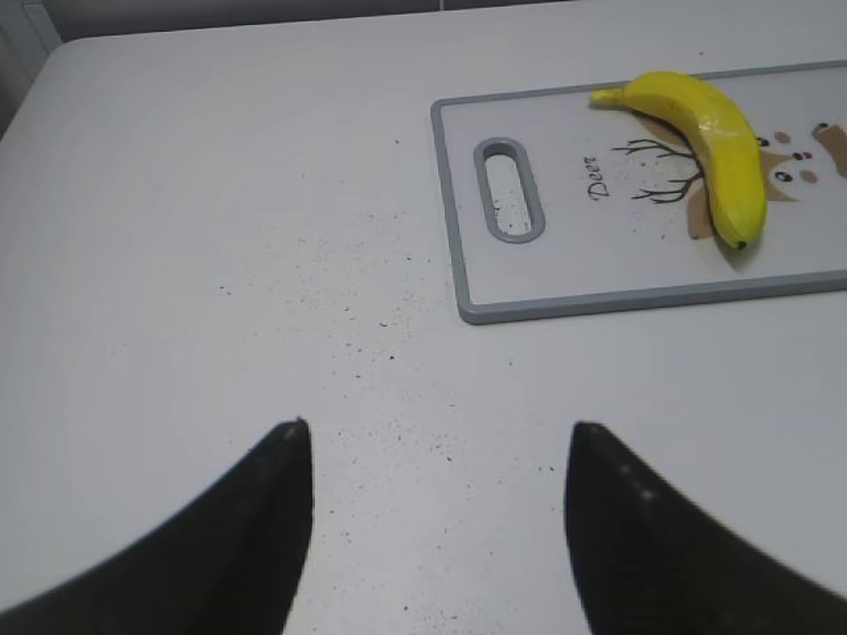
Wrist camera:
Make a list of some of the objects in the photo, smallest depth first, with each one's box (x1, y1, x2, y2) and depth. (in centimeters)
yellow banana: [590, 71, 766, 249]; 43.8 cm
gray cutting board: [431, 62, 847, 324]; 44.0 cm

